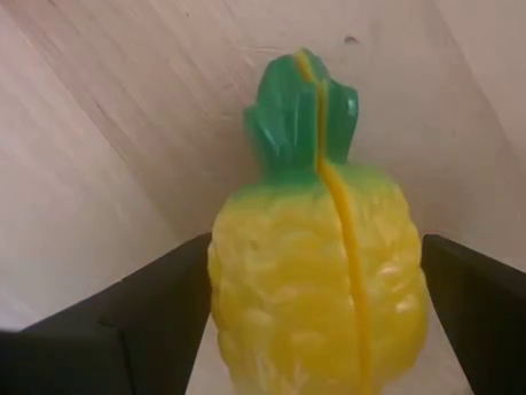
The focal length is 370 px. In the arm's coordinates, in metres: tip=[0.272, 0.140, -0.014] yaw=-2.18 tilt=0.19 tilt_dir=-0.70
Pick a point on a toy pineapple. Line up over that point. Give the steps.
Toy pineapple: pixel (320, 297)
Going straight down, the gripper lands at: (327, 247)
Gap right in the picture ≈ -0.006 m
Gap up in the picture ≈ 0.002 m
Picture right, in the arm's axes = (cos(yaw), sin(yaw)) = (cos(-2.18), sin(-2.18)) = (-0.572, -0.820)
Picture up, in the arm's axes = (-sin(yaw), cos(yaw)) = (0.820, -0.572)
Move = gap right · picture right + gap up · picture up = -0.006 · (-0.572, -0.820) + 0.002 · (0.820, -0.572) = (0.005, 0.004) m
Goal = tip + move = (0.272, 0.140) + (0.005, 0.004) = (0.277, 0.144) m
Length of the move = √(0.005² + 0.004²) = 0.006 m
Already lined up (within 0.02 m)? 0.006 < 0.02, so yes
